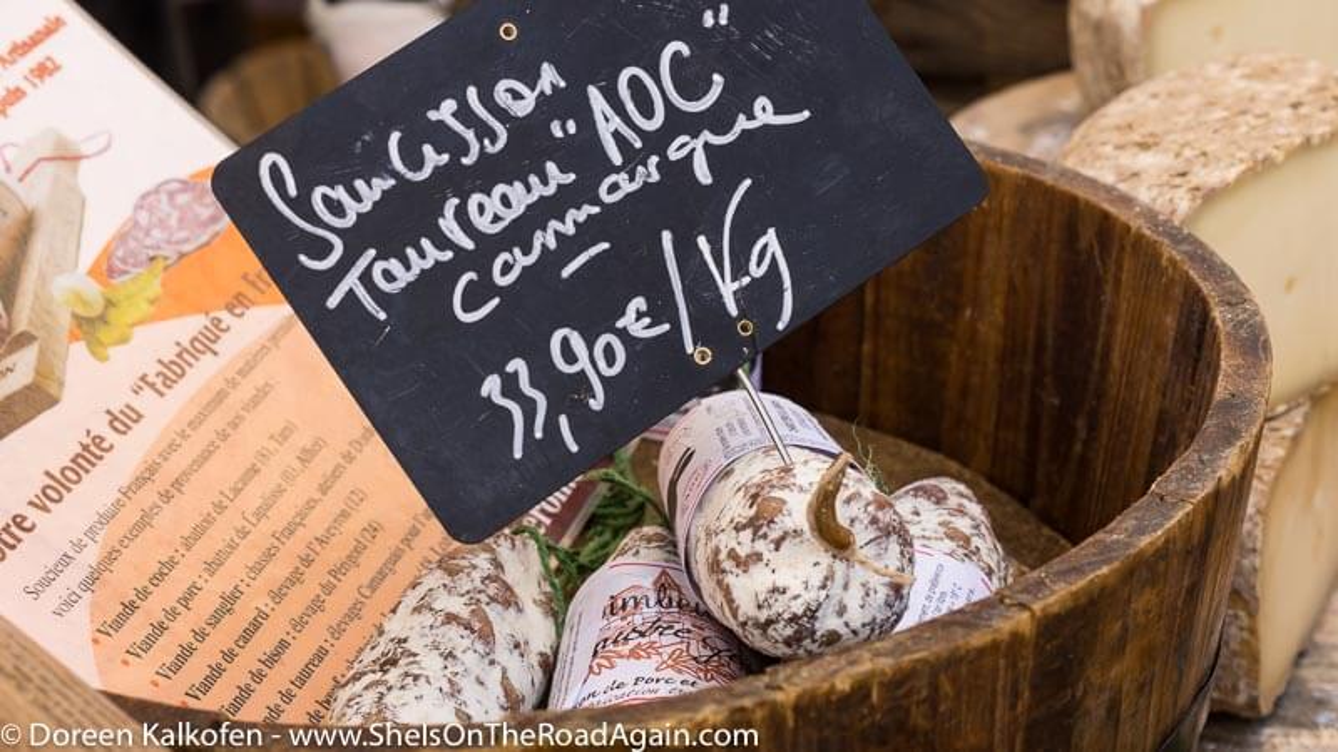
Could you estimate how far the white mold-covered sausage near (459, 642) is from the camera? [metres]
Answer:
It's roughly 0.622 metres from the lens.
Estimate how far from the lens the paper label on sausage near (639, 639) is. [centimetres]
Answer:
Roughly 62.0 centimetres.
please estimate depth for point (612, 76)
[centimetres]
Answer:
Roughly 61.6 centimetres from the viewpoint.
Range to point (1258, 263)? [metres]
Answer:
I'd estimate 0.791 metres.
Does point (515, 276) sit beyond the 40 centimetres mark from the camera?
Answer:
Yes
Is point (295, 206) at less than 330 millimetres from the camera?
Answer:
No
